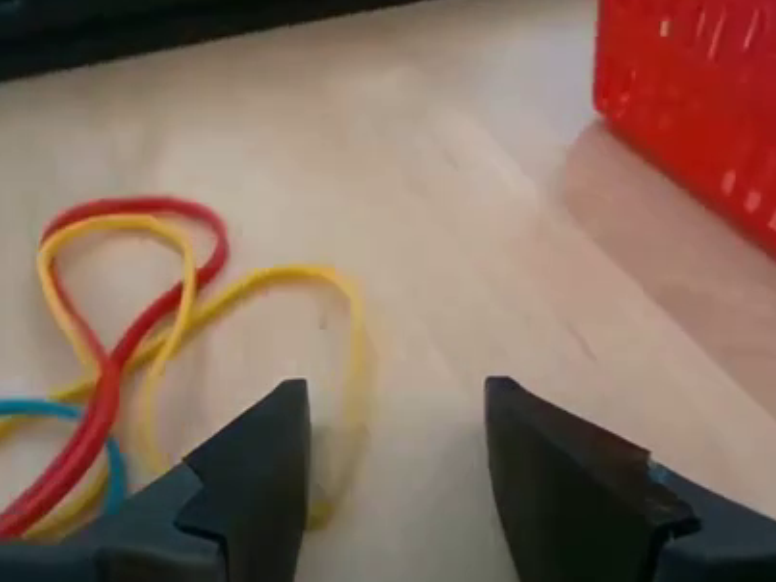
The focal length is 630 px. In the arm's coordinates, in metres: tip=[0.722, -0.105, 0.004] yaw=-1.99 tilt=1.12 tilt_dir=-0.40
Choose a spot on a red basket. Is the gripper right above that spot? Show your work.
Red basket: at (773, 58)
Where the gripper would land: (397, 438)
Offset right in the image ≈ 0.081 m
Offset up in the image ≈ 0.064 m
Image right, in the arm's axes = (cos(yaw), sin(yaw)) = (cos(-1.99), sin(-1.99)) = (-0.407, -0.913)
Image up, in the arm's axes = (-sin(yaw), cos(yaw)) = (0.913, -0.407)
Move = offset right × image right + offset up × image up = 0.081 × (-0.407, -0.913) + 0.064 × (0.913, -0.407) = (0.025, -0.100) m
Target = tip + move = (0.722, -0.105) + (0.025, -0.100) = (0.747, -0.205) m
Length of the move = √(0.025² + (-0.100)²) = 0.103 m
Lined up (within 0.02 m)? 0.103 ≥ 0.02, so no
